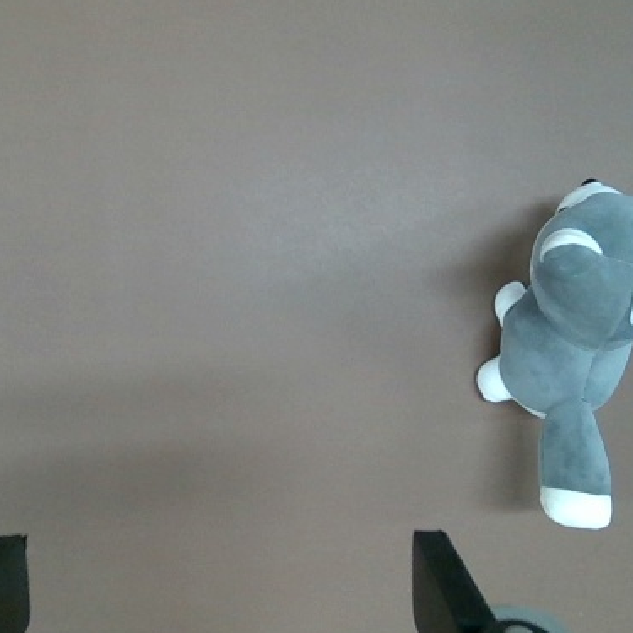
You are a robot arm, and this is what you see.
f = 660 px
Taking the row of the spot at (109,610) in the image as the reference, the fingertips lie above it.
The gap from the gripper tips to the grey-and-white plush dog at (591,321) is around 407 millimeters.
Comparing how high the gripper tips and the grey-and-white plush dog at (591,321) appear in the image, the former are lower.
